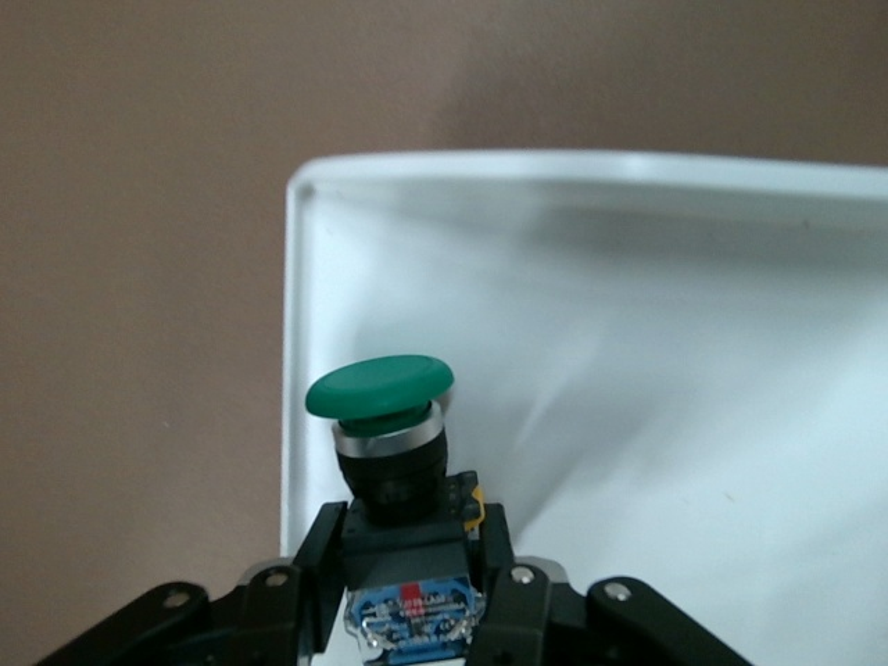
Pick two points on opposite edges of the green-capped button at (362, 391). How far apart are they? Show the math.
Real size ≈ 3.7 cm
Edges: (308, 393), (446, 388)
Size in the image = √((446 − 308)² + (393 − 388)²) = 138 px
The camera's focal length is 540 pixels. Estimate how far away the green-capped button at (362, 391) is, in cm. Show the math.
Depth = focal length × real size ÷ size in the image = 540 × 3.7 ÷ 138 = 14.5 cm
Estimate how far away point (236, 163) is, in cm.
23.0
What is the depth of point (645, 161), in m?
0.20
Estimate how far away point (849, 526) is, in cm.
18.6
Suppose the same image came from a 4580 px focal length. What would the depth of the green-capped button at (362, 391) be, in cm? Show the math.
Depth = focal length × real size ÷ size in the image = 4580 × 3.7 ÷ 138 = 122.8 cm
